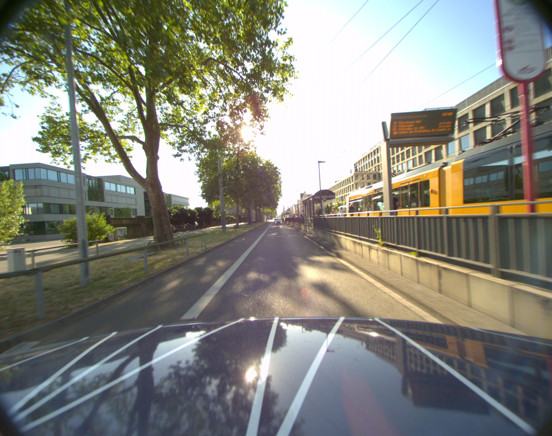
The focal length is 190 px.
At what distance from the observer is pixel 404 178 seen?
11227 mm

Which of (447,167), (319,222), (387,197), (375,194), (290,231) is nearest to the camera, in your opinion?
(387,197)

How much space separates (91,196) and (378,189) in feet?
227

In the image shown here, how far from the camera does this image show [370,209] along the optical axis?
16.0 m

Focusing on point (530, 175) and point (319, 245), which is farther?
point (319, 245)

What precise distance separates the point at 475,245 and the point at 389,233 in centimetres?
212

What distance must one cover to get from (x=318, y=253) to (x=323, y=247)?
79 centimetres

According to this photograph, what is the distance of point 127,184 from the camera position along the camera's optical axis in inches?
2572

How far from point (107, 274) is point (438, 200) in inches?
524

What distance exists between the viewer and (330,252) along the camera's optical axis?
8.40 metres

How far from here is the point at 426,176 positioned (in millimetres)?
9595

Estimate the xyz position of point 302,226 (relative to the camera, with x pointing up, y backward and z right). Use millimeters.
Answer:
(-698, -21236, 2771)

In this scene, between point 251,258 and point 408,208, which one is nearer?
point 251,258

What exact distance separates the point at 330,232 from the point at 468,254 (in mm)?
7532

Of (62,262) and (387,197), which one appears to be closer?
(387,197)

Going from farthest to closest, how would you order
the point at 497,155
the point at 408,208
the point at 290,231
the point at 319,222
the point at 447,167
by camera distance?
the point at 290,231 → the point at 319,222 → the point at 408,208 → the point at 447,167 → the point at 497,155

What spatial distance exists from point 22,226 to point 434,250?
113 feet

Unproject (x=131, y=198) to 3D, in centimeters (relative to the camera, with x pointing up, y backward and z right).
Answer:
(742, -6696, -5031)

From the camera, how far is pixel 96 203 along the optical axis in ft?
176

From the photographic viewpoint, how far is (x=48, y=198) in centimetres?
4227

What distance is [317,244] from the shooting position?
11.0m

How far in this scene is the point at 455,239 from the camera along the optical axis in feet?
9.90

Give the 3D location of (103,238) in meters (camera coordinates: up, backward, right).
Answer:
(-1.49, -15.83, -14.19)
